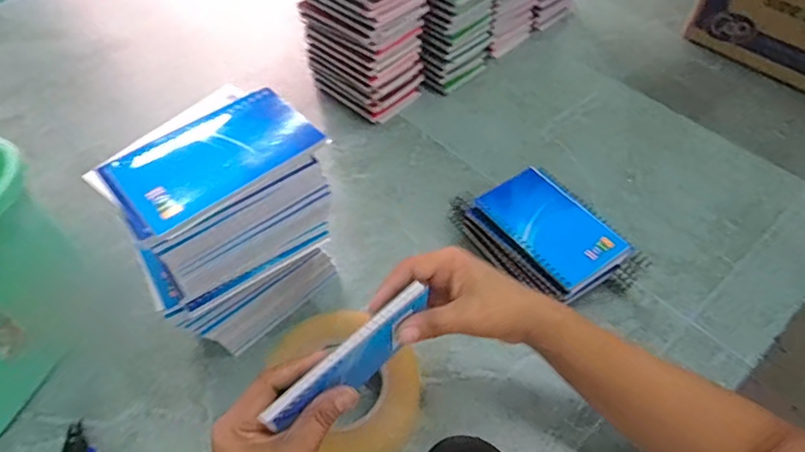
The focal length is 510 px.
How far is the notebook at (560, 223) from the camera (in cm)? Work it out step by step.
Edge pixels: (494, 187), (603, 274)
Actual size: about 13.7 cm
Size in pixels = sqrt((603 - 494)^2 + (274 - 187)^2) = 139 px
Distance from the camera = focal length * actual size / size in pixels = 510 * 13.7 / 139 = 50.3 cm
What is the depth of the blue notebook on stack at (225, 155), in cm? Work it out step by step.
Edge pixels: (123, 208), (300, 113)
Actual size: about 14.2 cm
Size in pixels = sqrt((300 - 123)^2 + (208 - 113)^2) = 201 px
Distance from the camera = focal length * actual size / size in pixels = 510 * 14.2 / 201 = 36.0 cm
